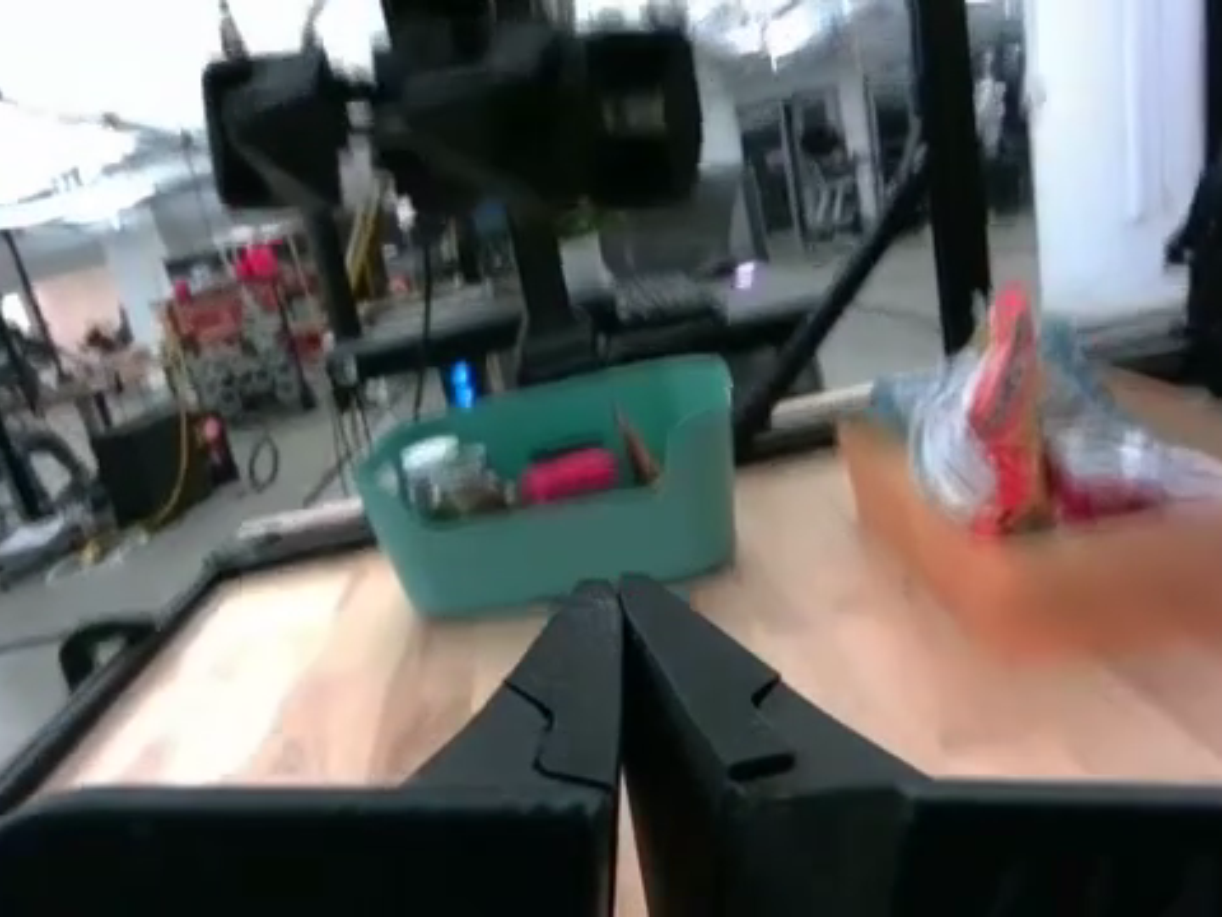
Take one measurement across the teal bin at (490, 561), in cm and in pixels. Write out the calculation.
Physical size ≈ 24.8 cm
Edge pixels: (371, 522), (732, 458)
Apparent size = √((732 - 371)² + (522 - 458)²) = 367 px
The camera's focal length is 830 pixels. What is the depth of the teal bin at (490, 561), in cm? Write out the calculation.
Depth = focal length · physical size / apparent size = 830 · 24.8 / 367 = 56.1 cm
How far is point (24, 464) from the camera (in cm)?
466.3
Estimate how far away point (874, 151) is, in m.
4.283
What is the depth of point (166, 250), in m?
5.110
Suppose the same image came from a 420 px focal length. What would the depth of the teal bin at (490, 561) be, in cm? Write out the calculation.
Depth = focal length · physical size / apparent size = 420 · 24.8 / 367 = 28.4 cm
